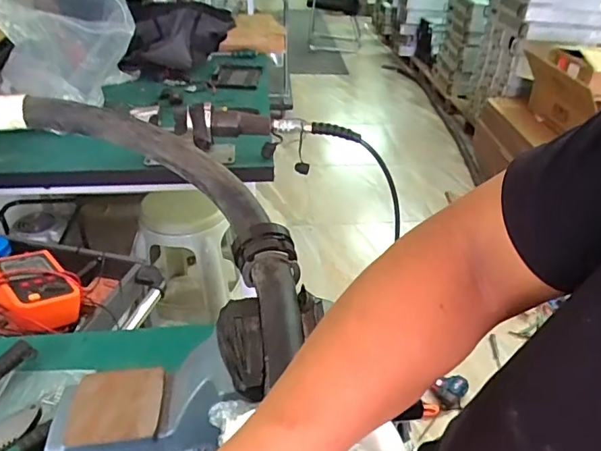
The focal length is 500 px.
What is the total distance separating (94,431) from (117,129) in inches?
14.23

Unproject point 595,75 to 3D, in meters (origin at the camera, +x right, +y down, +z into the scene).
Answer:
(1.381, -0.701, 2.241)

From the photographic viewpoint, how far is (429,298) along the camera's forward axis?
0.272 meters

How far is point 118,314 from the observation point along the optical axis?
99.7 centimetres

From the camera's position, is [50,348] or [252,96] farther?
[252,96]

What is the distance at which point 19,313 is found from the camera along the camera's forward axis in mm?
848

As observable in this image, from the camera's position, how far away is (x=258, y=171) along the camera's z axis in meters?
1.140

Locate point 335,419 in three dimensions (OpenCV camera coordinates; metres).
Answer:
(0.019, 0.102, 0.262)

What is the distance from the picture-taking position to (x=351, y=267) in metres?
2.307

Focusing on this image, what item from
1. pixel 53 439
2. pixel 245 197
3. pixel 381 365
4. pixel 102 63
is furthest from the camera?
pixel 102 63

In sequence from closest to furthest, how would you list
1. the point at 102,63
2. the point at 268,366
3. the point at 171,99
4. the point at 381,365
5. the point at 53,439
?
1. the point at 381,365
2. the point at 268,366
3. the point at 53,439
4. the point at 102,63
5. the point at 171,99

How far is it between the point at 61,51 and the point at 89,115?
0.547m

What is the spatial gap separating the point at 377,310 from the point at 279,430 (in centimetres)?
8.1

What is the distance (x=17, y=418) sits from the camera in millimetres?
576

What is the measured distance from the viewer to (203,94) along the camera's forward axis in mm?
1569

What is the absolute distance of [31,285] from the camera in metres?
0.890

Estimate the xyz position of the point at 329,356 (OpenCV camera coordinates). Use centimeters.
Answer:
(1.7, 7.4, 28.0)

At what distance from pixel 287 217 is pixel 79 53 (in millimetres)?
1797

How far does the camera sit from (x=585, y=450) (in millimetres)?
210

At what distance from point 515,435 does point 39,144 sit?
115.0 cm

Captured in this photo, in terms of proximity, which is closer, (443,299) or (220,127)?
(443,299)

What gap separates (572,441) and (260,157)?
0.993m

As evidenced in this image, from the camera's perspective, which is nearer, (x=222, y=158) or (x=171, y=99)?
(x=222, y=158)
